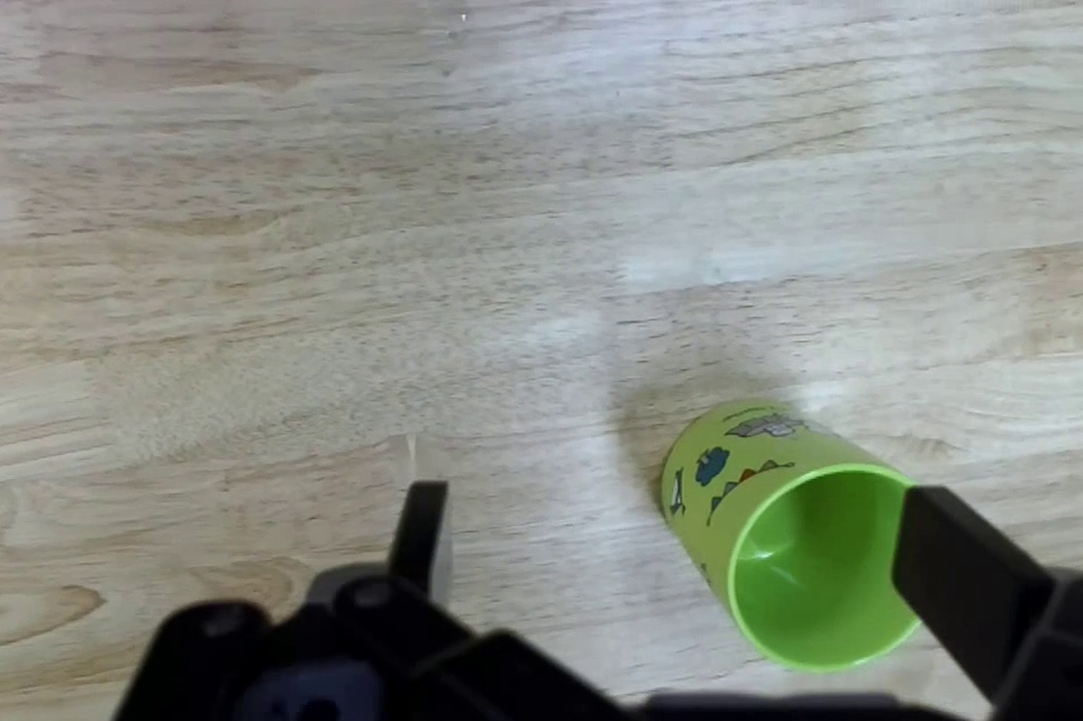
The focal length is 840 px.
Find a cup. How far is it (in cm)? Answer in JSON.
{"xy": [784, 526], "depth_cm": 40.1}
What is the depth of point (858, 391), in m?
0.396
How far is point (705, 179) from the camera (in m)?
0.361
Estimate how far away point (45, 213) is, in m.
0.336
